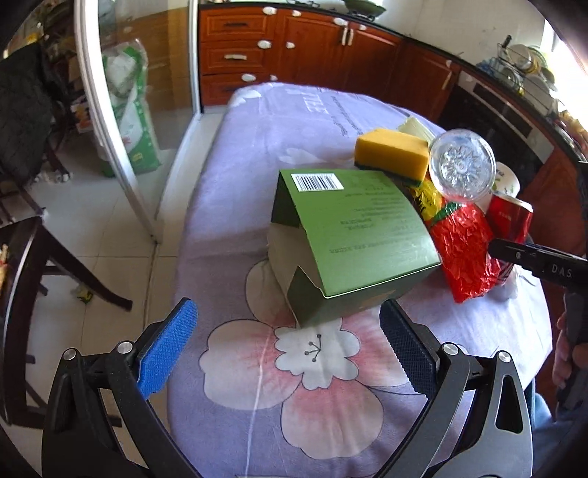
From the point at (217,366), how far is the point at (330,293) (meters)?
about 0.097 metres

Can you estimate how far the point at (279,125) is from the point at (305,178) (meters)?
about 0.212 metres

How far is the point at (279,125) from where the picture was taken (meters)?
about 0.317 metres

how far away is the point at (336,182) from the camera in this shot
Measure in meters.
about 0.158 metres

